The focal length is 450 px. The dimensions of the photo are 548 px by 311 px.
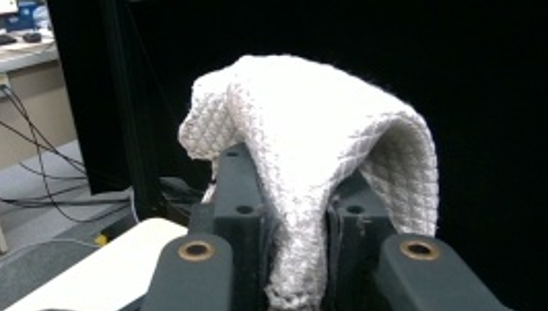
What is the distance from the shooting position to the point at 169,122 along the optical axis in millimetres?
1542

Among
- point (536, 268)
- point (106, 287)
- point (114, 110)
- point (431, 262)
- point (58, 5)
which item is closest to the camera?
point (431, 262)

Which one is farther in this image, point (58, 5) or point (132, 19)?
point (132, 19)

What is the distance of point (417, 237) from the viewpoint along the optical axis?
0.247 feet

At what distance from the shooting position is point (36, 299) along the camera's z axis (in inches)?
21.03

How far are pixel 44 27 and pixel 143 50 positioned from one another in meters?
0.655

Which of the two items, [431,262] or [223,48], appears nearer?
[431,262]

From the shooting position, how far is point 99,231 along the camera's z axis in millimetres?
1780

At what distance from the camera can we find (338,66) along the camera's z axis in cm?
114.8

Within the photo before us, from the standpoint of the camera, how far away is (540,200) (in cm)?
102.6

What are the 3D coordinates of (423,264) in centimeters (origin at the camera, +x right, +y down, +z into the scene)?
(2.2, 1.6, 6.9)

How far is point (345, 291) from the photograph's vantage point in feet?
0.272

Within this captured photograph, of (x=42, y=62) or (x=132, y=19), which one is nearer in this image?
(x=132, y=19)

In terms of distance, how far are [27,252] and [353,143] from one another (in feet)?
6.145

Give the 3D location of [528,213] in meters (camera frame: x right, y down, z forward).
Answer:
(0.573, 0.130, 1.049)

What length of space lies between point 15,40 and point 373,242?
1908mm

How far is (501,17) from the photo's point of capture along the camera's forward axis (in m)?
0.934

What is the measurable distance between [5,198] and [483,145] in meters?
1.964

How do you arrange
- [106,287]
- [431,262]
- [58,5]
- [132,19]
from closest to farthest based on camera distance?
[431,262], [106,287], [58,5], [132,19]

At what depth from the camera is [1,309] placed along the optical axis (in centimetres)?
138.8

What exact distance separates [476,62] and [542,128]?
0.630 feet

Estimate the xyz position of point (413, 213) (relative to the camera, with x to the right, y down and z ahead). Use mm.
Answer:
(35, 15, 117)

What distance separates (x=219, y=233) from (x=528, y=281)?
4.048ft
